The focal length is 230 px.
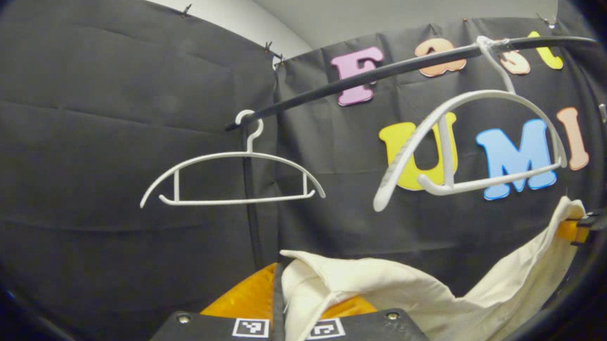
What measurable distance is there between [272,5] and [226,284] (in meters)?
3.247

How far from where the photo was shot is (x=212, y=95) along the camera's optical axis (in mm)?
917

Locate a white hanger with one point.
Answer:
(471, 146)

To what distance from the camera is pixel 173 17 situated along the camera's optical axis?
77.6 cm

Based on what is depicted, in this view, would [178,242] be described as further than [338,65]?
No

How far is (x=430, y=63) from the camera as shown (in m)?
0.251

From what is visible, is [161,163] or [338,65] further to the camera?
[338,65]

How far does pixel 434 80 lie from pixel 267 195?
3.260 feet

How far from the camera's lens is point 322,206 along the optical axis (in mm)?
944

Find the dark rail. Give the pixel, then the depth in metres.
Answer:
(400, 69), 0.276 metres

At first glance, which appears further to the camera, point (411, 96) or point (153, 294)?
point (411, 96)

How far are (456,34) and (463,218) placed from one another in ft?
3.439

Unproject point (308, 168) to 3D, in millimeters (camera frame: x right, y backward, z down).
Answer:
(21, -1008, -8)

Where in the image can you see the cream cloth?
[400, 298]

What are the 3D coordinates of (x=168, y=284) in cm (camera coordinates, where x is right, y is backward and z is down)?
(-46.5, -60.4, 48.1)

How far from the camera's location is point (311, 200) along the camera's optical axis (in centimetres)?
97.4

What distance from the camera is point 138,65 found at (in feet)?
2.061

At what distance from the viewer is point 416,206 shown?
76.8 cm

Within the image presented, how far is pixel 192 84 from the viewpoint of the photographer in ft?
2.748

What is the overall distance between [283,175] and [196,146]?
0.418 meters
